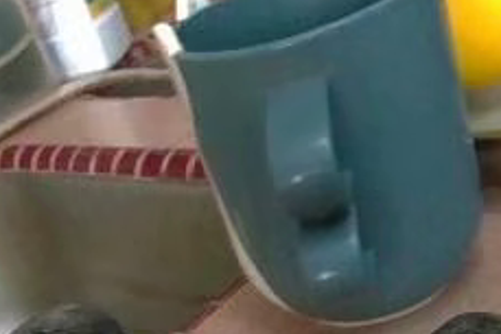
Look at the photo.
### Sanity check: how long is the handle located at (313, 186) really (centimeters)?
5.5 centimeters.

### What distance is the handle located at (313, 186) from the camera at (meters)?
0.208 meters.

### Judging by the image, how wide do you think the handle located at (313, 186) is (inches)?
0.7 inches.

